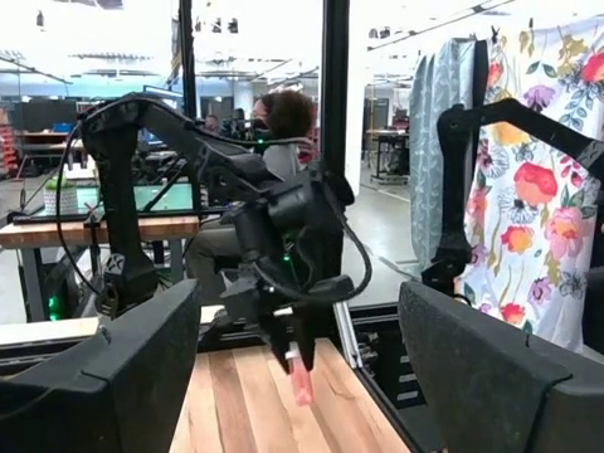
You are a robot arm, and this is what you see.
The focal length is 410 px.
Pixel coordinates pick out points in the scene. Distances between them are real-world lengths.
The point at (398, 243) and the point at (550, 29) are 216 centimetres apart.
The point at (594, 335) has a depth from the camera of 233 centimetres.
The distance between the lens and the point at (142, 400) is 7 centimetres.
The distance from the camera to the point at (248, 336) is 74 centimetres.
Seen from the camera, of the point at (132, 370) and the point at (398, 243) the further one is the point at (398, 243).
